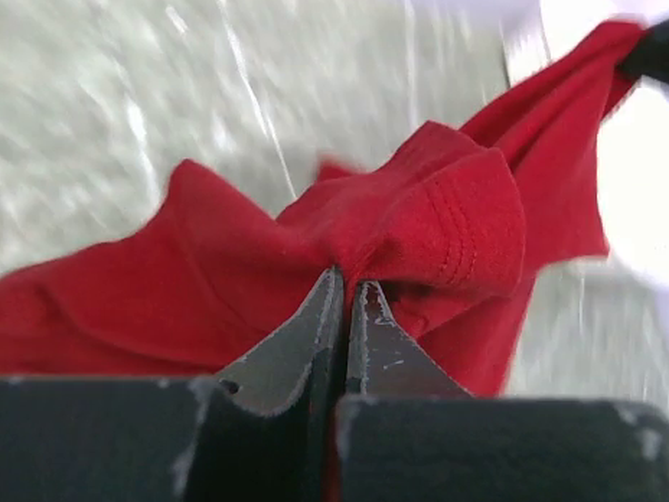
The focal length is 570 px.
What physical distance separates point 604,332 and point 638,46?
47.6 centimetres

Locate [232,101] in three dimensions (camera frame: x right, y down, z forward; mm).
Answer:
(-80, -119, 450)

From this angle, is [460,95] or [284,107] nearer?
[284,107]

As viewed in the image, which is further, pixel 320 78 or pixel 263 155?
pixel 320 78

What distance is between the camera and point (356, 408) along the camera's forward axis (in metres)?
0.034

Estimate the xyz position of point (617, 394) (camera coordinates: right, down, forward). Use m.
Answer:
(0.317, 0.160, 0.616)

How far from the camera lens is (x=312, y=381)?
0.262ft

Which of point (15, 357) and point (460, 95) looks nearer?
point (15, 357)

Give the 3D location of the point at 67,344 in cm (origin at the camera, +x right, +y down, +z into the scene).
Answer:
(-13.1, 4.5, 29.0)

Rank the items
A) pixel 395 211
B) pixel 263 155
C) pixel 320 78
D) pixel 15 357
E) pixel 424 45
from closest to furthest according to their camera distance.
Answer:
pixel 395 211, pixel 15 357, pixel 263 155, pixel 320 78, pixel 424 45

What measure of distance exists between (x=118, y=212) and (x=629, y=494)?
38.4cm

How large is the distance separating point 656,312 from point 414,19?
486mm

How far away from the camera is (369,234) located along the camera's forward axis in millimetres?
149

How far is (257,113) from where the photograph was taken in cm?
46.0

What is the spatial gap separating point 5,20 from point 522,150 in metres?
0.345

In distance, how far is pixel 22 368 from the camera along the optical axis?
11.40 inches

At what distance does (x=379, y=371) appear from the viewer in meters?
0.083

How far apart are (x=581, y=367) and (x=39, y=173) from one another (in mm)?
534

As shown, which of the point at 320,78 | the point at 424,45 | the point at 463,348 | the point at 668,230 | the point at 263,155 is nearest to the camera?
the point at 463,348

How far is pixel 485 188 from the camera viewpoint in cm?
16.0

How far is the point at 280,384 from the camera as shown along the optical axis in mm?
79

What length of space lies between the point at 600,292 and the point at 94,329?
569 mm

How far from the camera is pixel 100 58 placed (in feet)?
1.316
